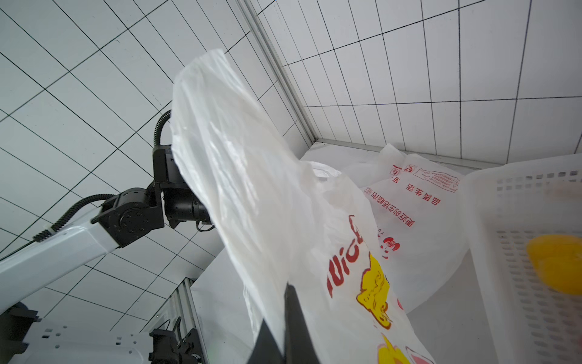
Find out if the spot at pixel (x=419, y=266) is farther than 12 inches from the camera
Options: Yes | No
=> Yes
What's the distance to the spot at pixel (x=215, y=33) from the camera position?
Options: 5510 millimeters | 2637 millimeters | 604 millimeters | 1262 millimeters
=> 604 millimeters
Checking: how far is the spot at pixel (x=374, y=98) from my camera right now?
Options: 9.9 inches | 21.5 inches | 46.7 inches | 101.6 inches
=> 21.5 inches
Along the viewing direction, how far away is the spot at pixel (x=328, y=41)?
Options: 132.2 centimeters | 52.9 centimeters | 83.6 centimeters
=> 52.9 centimeters
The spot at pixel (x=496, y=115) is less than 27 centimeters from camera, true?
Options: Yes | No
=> No
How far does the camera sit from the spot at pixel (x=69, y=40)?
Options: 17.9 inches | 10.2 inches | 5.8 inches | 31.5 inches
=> 17.9 inches
